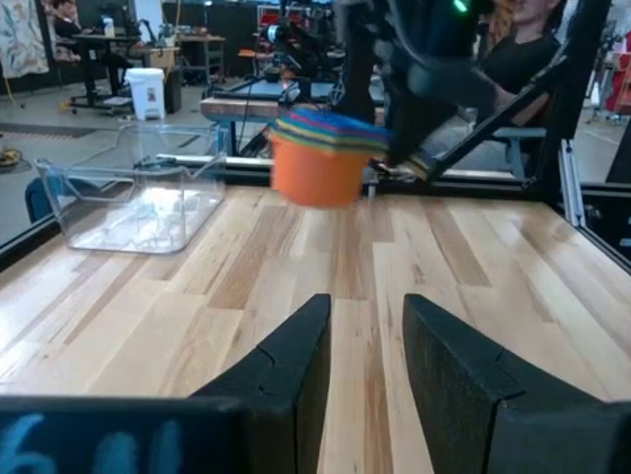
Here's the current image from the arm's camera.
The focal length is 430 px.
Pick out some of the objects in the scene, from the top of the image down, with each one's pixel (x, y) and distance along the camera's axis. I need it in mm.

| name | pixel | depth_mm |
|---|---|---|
| white bucket | [146, 84] | 4380 |
| clear plastic bin | [150, 191] | 486 |

